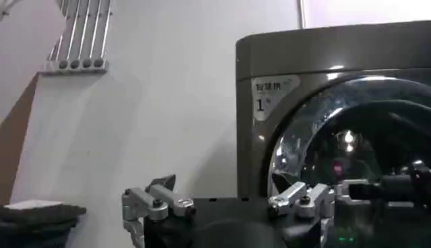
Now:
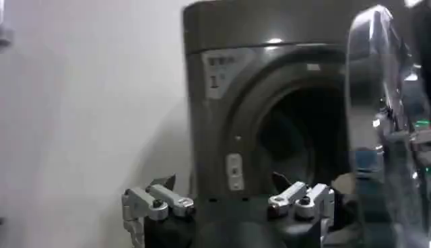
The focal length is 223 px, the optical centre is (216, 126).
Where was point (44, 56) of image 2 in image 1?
[128, 80]
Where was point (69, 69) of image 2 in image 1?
[145, 90]
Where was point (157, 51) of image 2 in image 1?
[218, 75]
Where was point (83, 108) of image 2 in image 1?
[153, 124]
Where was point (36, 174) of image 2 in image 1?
[112, 176]
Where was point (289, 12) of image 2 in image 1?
[339, 39]
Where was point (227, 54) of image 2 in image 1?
[274, 80]
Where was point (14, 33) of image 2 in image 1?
[109, 64]
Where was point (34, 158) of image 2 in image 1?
[112, 162]
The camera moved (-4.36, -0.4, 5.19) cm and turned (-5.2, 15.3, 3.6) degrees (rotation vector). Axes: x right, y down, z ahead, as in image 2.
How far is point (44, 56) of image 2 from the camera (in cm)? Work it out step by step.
Match in image 1: (128, 80)
Lens distortion: small
With the camera's turn undone = (128, 80) rotated by (5.2, -15.3, -3.6) degrees = (41, 58)
Disparity in x = 41 - 44 = -3 px, too small to triangulate
Depth ≈ 134.3 cm
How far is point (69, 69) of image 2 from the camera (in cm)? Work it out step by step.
Match in image 1: (145, 90)
Lens distortion: small
With the camera's turn undone = (145, 90) rotated by (5.2, -15.3, -3.6) degrees = (66, 70)
Disparity in x = 66 - 69 = -3 px, too small to triangulate
Depth ≈ 134.7 cm
